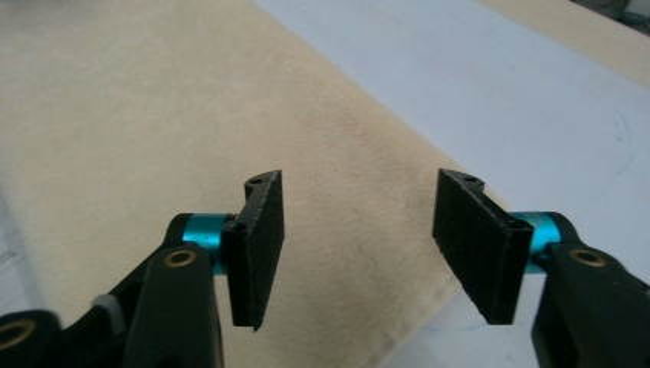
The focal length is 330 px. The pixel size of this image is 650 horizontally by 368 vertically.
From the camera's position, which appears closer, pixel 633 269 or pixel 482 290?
pixel 482 290

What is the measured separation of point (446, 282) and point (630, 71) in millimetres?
192

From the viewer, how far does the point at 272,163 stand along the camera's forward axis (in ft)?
0.626

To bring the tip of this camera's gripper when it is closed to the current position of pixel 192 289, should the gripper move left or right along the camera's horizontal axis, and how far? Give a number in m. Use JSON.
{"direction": "left", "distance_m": 0.032}

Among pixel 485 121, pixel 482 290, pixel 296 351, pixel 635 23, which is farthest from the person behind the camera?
pixel 635 23

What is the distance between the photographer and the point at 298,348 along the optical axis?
0.133 meters

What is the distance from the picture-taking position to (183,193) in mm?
186

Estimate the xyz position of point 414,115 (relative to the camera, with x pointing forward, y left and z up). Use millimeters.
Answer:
(202, -55, 41)

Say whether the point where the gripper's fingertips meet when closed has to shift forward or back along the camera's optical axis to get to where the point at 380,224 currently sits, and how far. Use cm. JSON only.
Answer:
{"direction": "forward", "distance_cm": 5.6}

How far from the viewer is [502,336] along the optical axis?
0.470 ft

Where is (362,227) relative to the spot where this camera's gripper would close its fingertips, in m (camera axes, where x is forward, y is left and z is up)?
(0.056, -0.010, -0.016)

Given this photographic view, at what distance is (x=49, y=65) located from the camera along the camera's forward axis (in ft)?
0.815

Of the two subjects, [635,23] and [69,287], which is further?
[635,23]

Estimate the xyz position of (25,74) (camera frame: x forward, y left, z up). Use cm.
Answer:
(24.6, 22.2, 8.1)

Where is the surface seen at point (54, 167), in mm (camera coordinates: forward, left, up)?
(202, 165, 10)

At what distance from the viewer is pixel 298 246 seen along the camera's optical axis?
6.55 inches

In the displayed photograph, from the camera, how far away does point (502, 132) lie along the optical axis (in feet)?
0.631

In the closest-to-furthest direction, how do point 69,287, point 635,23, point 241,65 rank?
point 69,287, point 241,65, point 635,23

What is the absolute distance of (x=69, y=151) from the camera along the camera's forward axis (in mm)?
207

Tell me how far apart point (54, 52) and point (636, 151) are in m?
0.394

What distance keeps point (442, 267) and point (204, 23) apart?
243 millimetres

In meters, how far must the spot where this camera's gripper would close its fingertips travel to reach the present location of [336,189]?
0.067

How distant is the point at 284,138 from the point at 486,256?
143mm

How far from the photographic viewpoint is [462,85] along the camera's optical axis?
211mm

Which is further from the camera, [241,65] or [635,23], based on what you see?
[635,23]

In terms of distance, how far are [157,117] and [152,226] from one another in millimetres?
77

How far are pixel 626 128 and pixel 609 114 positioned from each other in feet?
0.038
